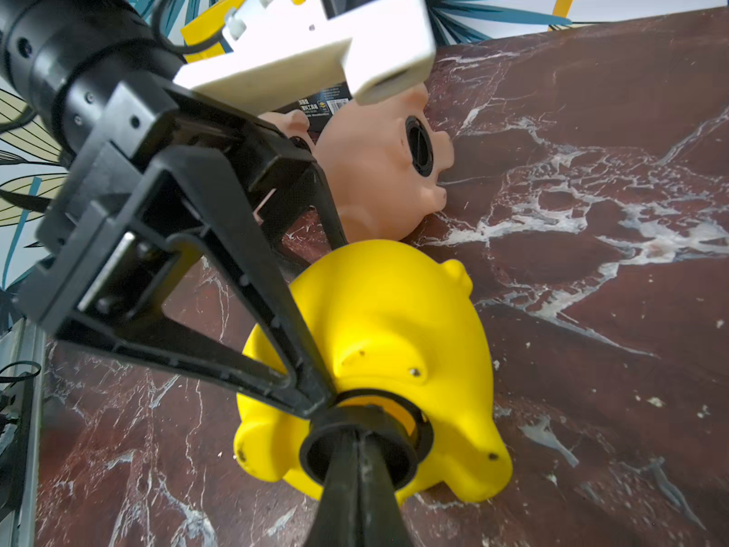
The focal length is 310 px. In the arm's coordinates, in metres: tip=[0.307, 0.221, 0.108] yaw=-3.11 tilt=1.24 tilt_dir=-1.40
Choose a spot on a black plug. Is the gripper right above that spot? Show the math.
Black plug: at (310, 449)
Going straight down, the gripper lands at: (425, 499)
Offset right in the image: about -0.011 m
Offset up in the image: about -0.003 m
Image right, in the arm's axes = (cos(yaw), sin(yaw)) = (cos(-3.11), sin(-3.11)) = (-1.000, -0.032)
Image up, in the arm's axes = (-sin(yaw), cos(yaw)) = (0.032, -1.000)
Move = offset right * image right + offset up * image up = -0.011 * (-1.000, -0.032) + (-0.003) * (0.032, -1.000) = (0.011, 0.003) m
Target = tip + move = (0.307, 0.221) + (0.011, 0.003) = (0.318, 0.224) m
Distance to move = sqrt(0.011^2 + 0.003^2) = 0.011 m
Lined up (within 0.02 m)? 0.011 < 0.02, so yes
